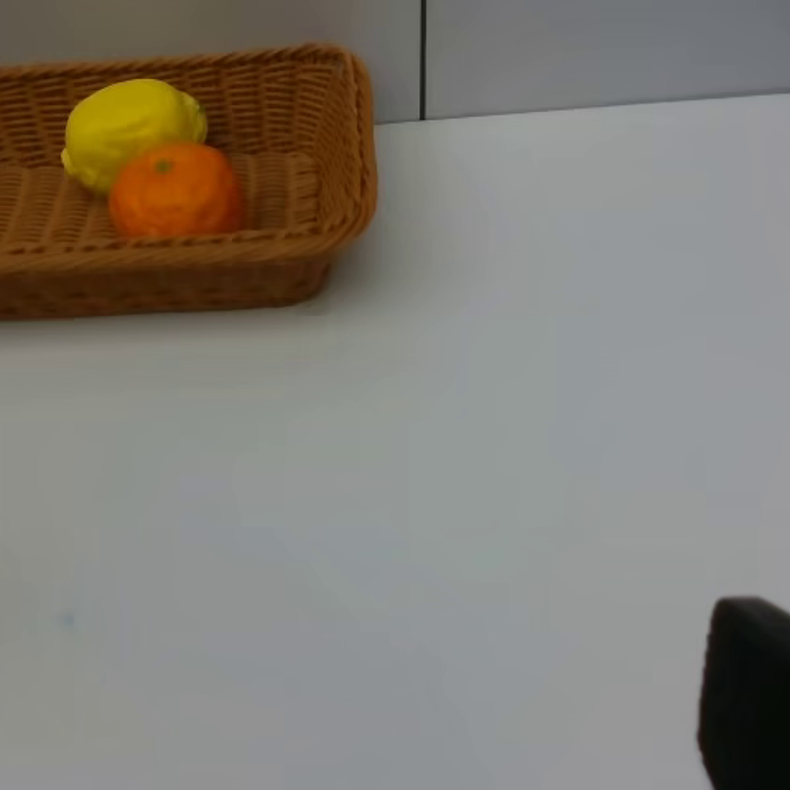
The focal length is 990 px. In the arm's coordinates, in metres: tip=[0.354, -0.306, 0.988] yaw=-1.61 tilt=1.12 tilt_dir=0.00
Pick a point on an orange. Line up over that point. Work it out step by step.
Orange: pixel (178, 190)
Where the gripper would land: below the image
Gap right in the image ≈ -0.074 m
Gap up in the image ≈ 0.380 m
Image right, in the arm's axes = (cos(yaw), sin(yaw)) = (cos(-1.61), sin(-1.61)) = (-0.039, -0.999)
Image up, in the arm's axes = (-sin(yaw), cos(yaw)) = (0.999, -0.039)
Move = gap right * image right + gap up * image up = -0.074 * (-0.039, -0.999) + 0.380 * (0.999, -0.039) = (0.383, 0.059) m
New position = tip + move = (0.354, -0.306) + (0.383, 0.059) = (0.737, -0.247) m
Length of the move = sqrt(0.383^2 + 0.059^2) = 0.388 m
Already lined up (within 0.02 m)? 0.388 >= 0.02, so no
